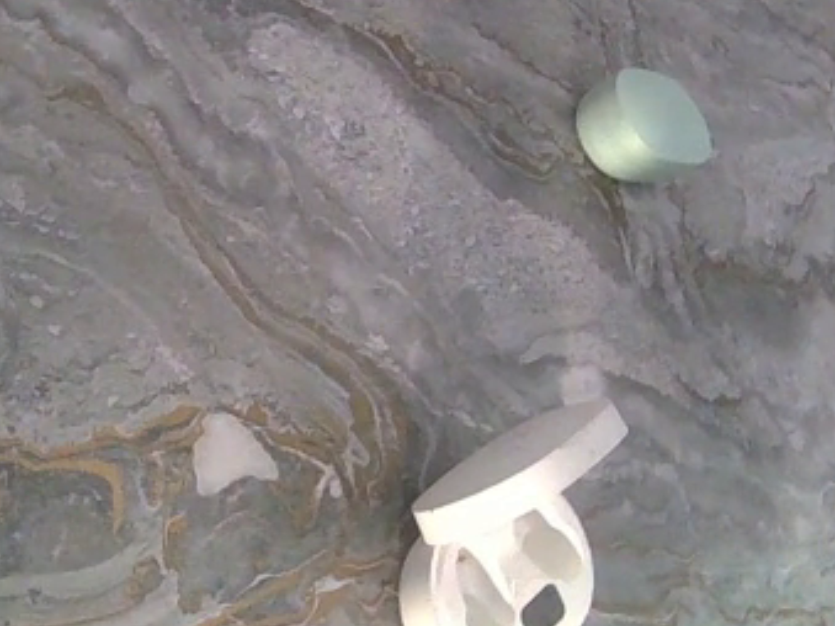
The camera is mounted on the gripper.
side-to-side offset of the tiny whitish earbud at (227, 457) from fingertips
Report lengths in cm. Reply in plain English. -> To line the gripper up with the tiny whitish earbud at (227, 457), it needs to move 3.1 cm to the left.
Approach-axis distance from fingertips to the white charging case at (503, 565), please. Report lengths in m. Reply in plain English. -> To be level with the white charging case at (503, 565), the gripper must still advance 0.100 m.
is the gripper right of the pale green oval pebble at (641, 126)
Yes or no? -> No.
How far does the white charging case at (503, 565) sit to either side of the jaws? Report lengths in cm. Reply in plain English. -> The TCP must translate sideways to align with the white charging case at (503, 565), by 3.2 cm to the right.
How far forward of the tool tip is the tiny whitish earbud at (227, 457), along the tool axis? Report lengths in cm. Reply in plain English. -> Along the tool axis, the tiny whitish earbud at (227, 457) sits beyond the tool tip by 10.1 cm.
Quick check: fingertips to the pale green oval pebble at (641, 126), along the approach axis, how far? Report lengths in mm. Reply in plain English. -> Looking down the gripper's axis, the fingertips are behind the pale green oval pebble at (641, 126) by 260 mm.
